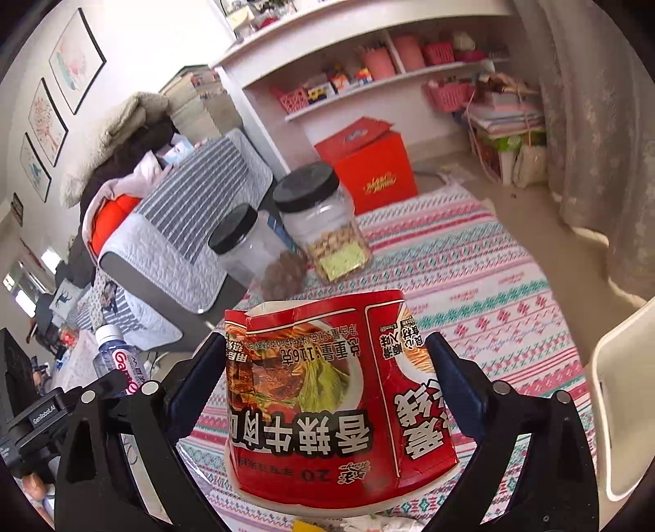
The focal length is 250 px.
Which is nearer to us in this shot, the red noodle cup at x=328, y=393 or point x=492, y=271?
red noodle cup at x=328, y=393

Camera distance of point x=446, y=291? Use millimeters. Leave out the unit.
308

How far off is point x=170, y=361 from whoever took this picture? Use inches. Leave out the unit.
34.6

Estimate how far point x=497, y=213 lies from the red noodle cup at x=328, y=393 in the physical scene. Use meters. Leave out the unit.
0.846

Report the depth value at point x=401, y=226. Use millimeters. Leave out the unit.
425

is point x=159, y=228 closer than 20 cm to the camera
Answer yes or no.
no

